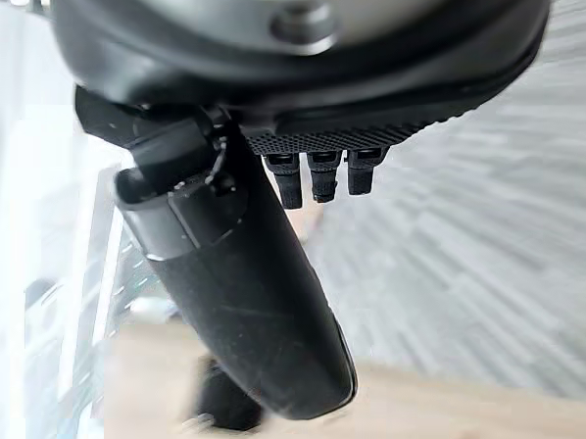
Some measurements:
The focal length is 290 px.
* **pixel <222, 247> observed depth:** 7 centimetres
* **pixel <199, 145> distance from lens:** 6 centimetres
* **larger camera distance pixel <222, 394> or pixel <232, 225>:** pixel <222, 394>
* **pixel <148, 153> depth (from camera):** 6 centimetres
